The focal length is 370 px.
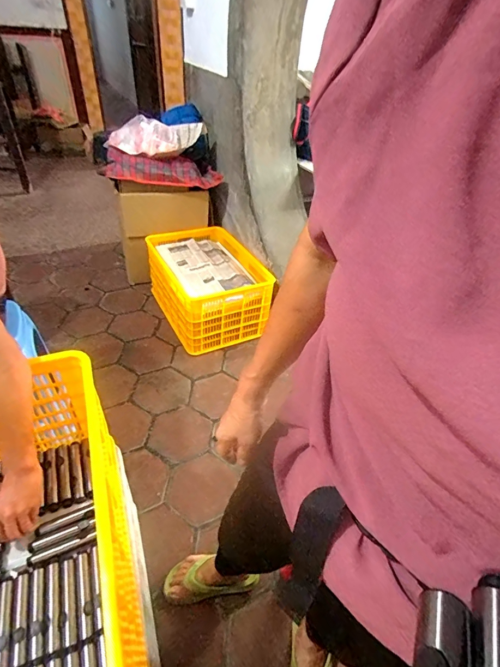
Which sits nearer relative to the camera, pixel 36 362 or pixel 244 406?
pixel 244 406

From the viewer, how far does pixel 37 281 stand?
1.986m

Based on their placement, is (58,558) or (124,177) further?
(124,177)

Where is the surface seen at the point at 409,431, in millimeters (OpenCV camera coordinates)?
(83, 50, 192)

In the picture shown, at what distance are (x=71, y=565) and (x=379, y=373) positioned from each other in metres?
0.794

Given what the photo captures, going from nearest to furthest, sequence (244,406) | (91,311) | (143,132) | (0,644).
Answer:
(244,406) < (0,644) < (143,132) < (91,311)

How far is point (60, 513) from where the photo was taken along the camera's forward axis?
796 millimetres

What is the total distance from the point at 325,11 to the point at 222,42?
526mm

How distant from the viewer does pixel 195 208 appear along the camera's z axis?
1858 millimetres

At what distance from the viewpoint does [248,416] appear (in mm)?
504

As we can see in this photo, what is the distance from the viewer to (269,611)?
95.7 cm

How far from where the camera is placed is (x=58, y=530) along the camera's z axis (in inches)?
30.15

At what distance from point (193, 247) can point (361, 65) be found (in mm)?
1760

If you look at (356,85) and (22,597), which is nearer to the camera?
(356,85)

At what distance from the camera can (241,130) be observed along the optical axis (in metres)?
1.569

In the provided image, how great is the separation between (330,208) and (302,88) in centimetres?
187.6

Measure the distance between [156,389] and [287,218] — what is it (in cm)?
95.8

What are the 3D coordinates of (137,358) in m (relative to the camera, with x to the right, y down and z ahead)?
(-0.492, 0.110, 1.633)

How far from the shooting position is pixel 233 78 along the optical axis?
147.7cm

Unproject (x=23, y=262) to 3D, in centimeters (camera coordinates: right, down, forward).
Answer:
(-126.3, -39.5, 208.5)

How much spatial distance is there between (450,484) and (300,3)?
1.740 metres

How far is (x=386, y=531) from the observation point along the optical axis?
256mm

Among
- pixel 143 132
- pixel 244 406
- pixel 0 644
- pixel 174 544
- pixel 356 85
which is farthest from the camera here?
pixel 143 132
